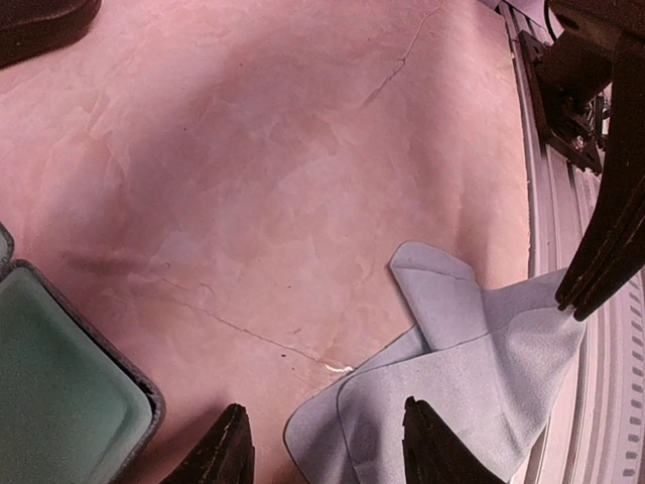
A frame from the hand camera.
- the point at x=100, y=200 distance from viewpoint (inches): 4.4
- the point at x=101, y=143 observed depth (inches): 4.7
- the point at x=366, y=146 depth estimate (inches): 6.2
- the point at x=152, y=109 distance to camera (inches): 5.3
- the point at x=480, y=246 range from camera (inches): 6.1
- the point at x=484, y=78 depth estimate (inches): 9.1
